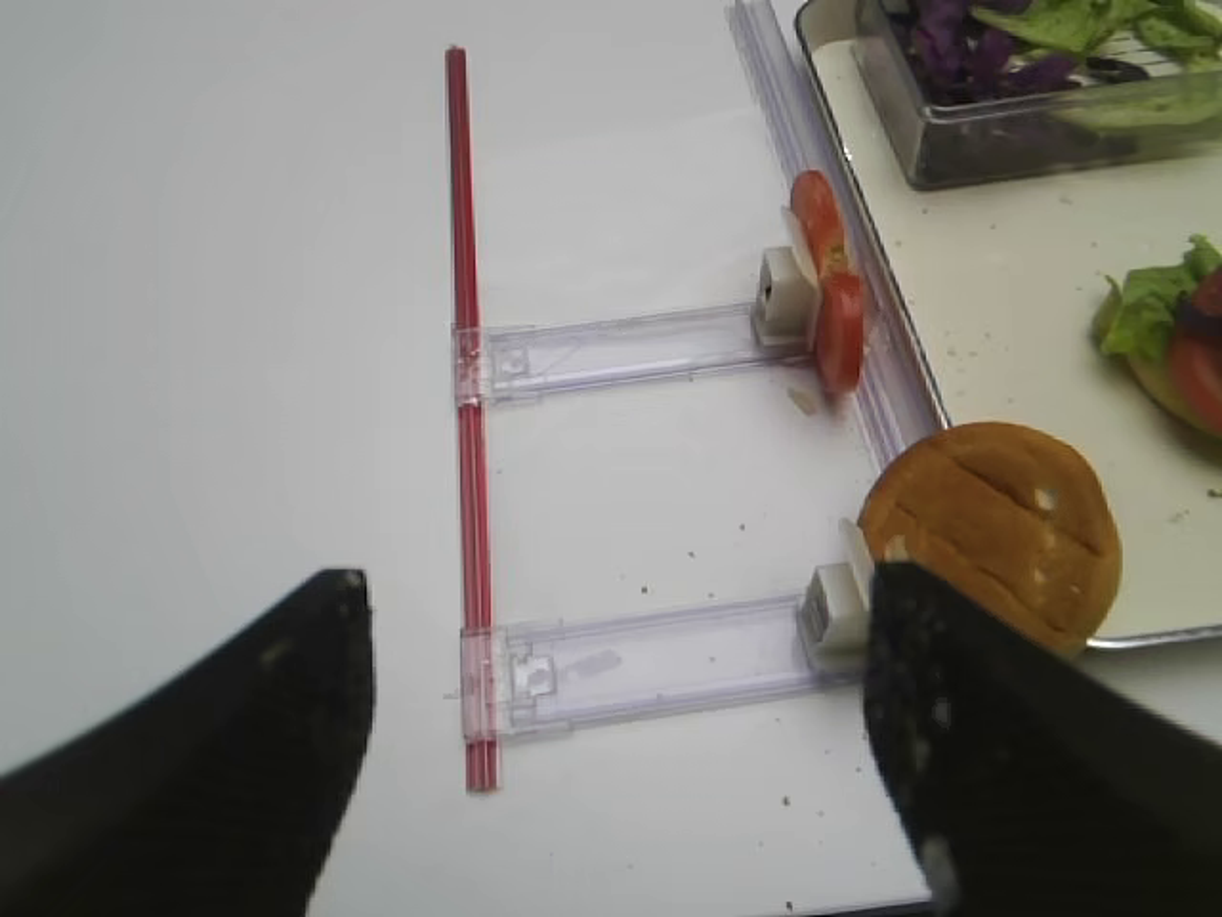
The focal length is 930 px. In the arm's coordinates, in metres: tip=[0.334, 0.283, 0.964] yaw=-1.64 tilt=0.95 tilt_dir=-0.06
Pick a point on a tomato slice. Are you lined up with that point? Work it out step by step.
Tomato slice: pixel (842, 314)
Spot straight below the gripper: (625, 867)
Error right in the image ≈ 0.084 m
Error up in the image ≈ 0.176 m
Image right, in the arm's axes = (cos(yaw), sin(yaw)) = (cos(-1.64), sin(-1.64)) = (-0.069, -0.998)
Image up, in the arm's axes = (-sin(yaw), cos(yaw)) = (0.998, -0.069)
Move = error right × image right + error up × image up = 0.084 × (-0.069, -0.998) + 0.176 × (0.998, -0.069) = (0.170, -0.096) m
Goal = tip + move = (0.334, 0.283) + (0.170, -0.096) = (0.504, 0.187) m
Distance to move = √(0.170² + (-0.096)²) = 0.195 m
Lined up (within 0.02 m)? 0.195 ≥ 0.02, so no
